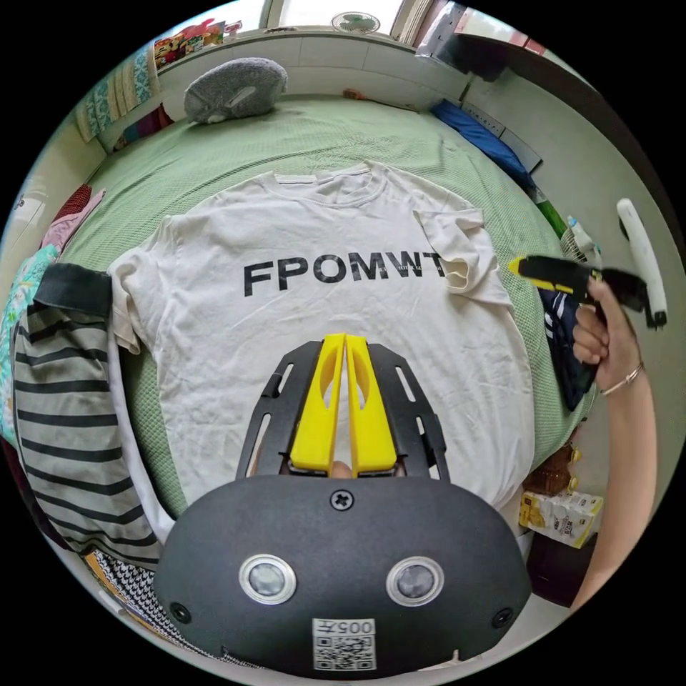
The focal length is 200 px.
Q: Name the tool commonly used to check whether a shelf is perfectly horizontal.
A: A spirit level
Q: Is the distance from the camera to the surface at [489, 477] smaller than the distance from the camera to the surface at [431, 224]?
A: Yep.
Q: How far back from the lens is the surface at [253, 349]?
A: 22.2 cm.
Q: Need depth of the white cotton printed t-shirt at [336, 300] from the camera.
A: 24.6 cm.
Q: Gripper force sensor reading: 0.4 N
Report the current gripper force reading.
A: 0.4 N
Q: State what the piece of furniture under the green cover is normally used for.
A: It is normally used for sleeping or resting.
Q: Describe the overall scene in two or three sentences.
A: A pale T-shirt with black lettering is spread out on a bed with a green cover, with other clothes and fabrics piled around the edges. A black gripper with yellow jaws points toward the shirt, and a person's hand on the right holds a similar black and yellow device. A window is partly visible at the top.
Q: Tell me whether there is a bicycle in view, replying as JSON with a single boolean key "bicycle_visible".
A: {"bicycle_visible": false}
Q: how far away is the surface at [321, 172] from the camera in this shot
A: 28.5 cm.
